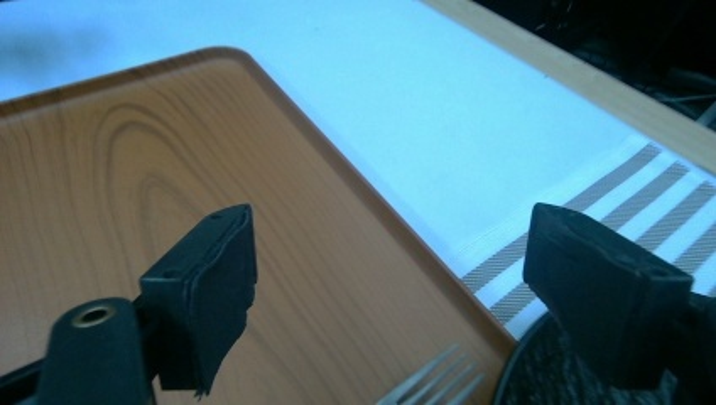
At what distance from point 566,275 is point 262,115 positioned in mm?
267

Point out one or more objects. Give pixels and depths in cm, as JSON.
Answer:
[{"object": "dark plate", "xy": [541, 372], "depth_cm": 16.2}]

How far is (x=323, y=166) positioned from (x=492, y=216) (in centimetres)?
12.4

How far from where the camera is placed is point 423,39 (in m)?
0.400

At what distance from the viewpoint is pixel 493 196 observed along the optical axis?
0.858 ft

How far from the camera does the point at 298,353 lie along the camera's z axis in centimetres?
18.6

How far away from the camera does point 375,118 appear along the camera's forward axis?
0.309m

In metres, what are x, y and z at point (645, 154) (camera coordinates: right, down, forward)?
(0.236, -0.039, 0.298)

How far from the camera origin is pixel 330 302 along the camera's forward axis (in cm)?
20.4

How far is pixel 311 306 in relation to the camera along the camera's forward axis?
202 millimetres

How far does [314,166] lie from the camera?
26.9 centimetres

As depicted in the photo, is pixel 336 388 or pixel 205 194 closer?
pixel 336 388

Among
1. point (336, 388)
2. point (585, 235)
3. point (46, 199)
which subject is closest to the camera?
point (585, 235)

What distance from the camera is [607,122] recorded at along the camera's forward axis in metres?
0.324

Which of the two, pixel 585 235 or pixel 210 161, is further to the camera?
pixel 210 161

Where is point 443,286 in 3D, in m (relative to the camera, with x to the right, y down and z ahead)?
(0.050, 0.049, 0.213)

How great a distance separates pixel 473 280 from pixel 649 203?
158mm

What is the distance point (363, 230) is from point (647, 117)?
0.306 meters
